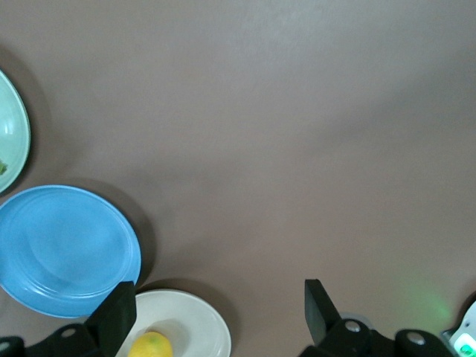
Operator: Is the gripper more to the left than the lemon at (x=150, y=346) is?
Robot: No
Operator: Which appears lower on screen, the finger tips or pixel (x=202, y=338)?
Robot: Pixel (x=202, y=338)
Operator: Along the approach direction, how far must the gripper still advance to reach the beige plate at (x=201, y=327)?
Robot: Approximately 24.3 cm
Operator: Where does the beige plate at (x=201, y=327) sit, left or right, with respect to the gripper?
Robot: Left
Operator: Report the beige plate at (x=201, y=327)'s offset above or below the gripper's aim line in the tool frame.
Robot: 19.1 cm down
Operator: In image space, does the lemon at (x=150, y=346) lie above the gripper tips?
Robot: No
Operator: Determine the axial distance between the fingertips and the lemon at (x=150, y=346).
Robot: Approximately 20.9 cm
